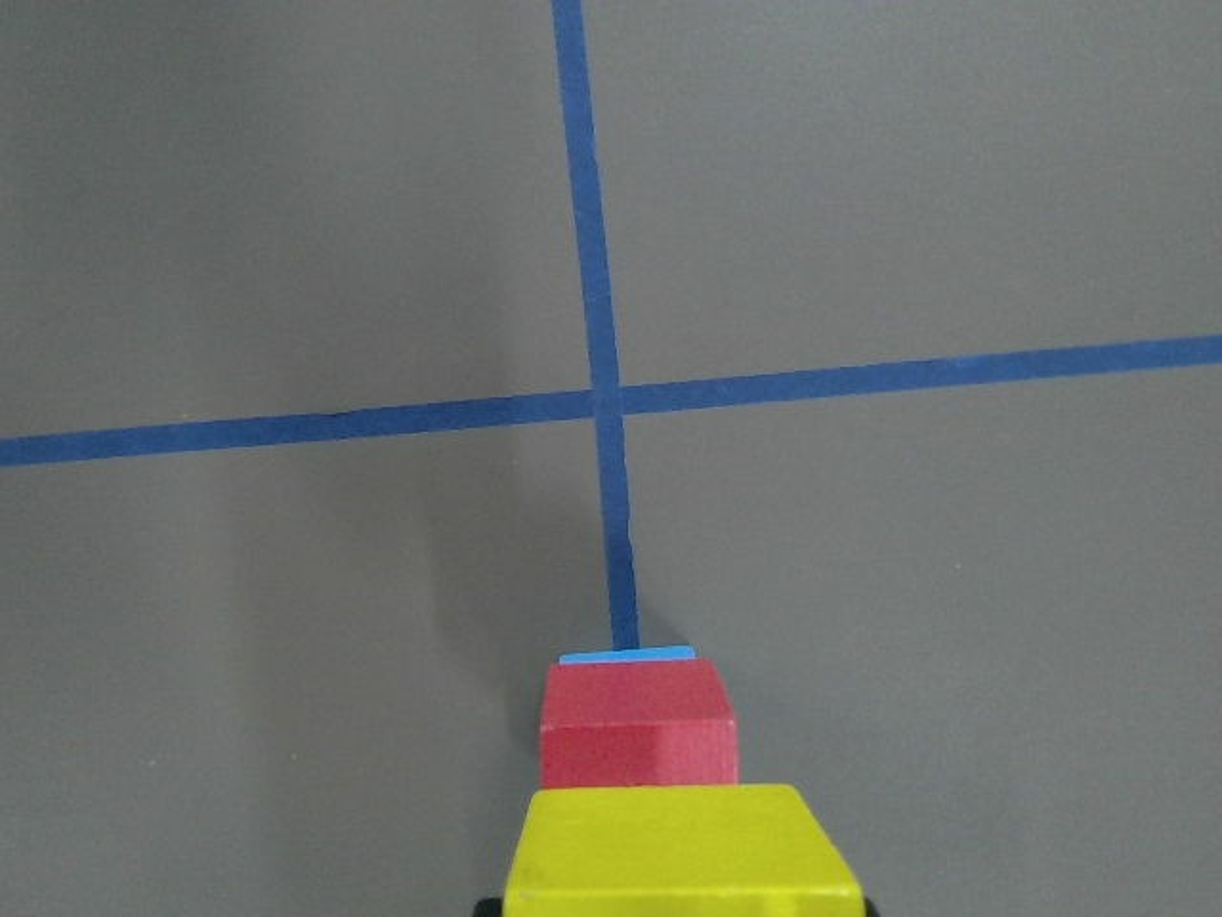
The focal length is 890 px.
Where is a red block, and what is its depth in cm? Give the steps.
Pixel: (636, 726)
Edges: (541, 720), (734, 715)
Apparent span = √((734 - 541)² + (720 - 715)²) = 193 px
Actual span ≈ 5.1 cm
Distance from the camera = focal length × actual span / apparent span = 890 × 5.1 / 193 = 23.5 cm
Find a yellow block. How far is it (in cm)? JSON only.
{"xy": [676, 851], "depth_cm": 14.9}
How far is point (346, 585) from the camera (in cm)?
31.9
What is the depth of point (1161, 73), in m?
0.302
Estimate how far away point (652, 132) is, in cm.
30.3
